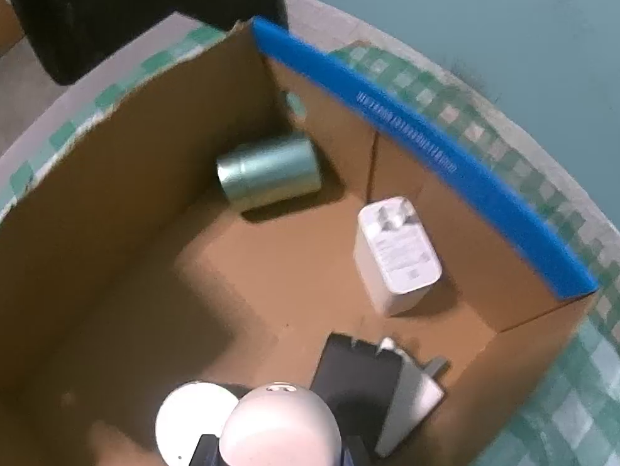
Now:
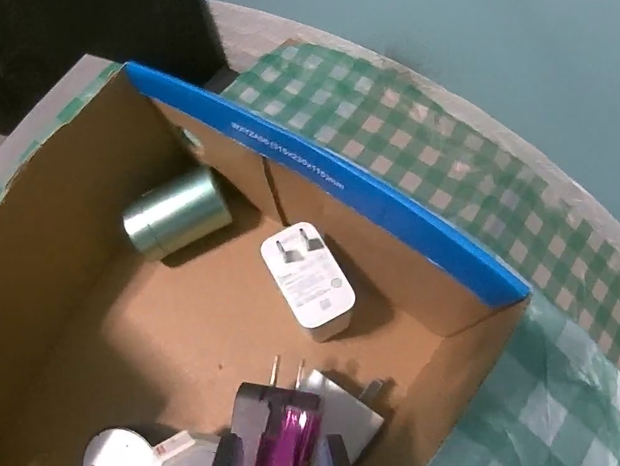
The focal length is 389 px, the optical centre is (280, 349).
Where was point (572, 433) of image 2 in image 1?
[594, 442]
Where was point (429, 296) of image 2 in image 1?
[499, 286]
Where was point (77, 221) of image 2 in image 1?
[169, 158]
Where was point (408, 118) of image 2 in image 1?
[463, 136]
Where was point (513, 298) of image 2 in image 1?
[585, 291]
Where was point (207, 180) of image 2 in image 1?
[305, 144]
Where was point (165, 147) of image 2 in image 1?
[262, 108]
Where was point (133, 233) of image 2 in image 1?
[224, 180]
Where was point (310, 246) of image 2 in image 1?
[406, 220]
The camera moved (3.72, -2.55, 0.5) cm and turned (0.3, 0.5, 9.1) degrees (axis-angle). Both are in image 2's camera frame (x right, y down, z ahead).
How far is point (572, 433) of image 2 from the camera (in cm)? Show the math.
Same point in image 1: (594, 442)
Lens distortion: too large to triangulate
Depth by eye ≈ 20.7 cm
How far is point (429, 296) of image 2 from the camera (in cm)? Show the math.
Same point in image 1: (499, 286)
Lens distortion: too large to triangulate
Depth by eye ≈ 18.2 cm
